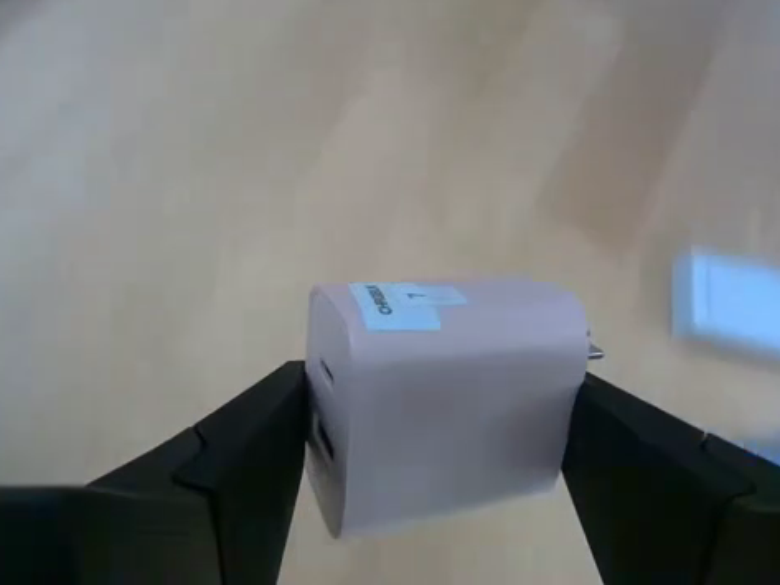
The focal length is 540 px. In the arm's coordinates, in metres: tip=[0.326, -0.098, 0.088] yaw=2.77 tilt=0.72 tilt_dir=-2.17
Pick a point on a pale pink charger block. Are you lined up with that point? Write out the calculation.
Pale pink charger block: at (444, 401)
Where the gripper would land if lowered straight down: (428, 386)
Error right in the image ~ -0.004 m
Error up in the image ~ -0.006 m
Image right, in the arm's axes = (cos(yaw), sin(yaw)) = (cos(2.77), sin(2.77)) = (-0.932, 0.363)
Image up, in the arm's axes = (-sin(yaw), cos(yaw)) = (-0.363, -0.932)
Move = error right * image right + error up * image up = -0.004 * (-0.932, 0.363) + (-0.006) * (-0.363, -0.932) = (0.006, 0.004) m
Goal = tip + move = (0.326, -0.098) + (0.006, 0.004) = (0.332, -0.094) m
Length of the move = sqrt(0.006**2 + 0.004**2) = 0.007 m
Lined up (within 0.02 m)? 0.007 < 0.02, so yes
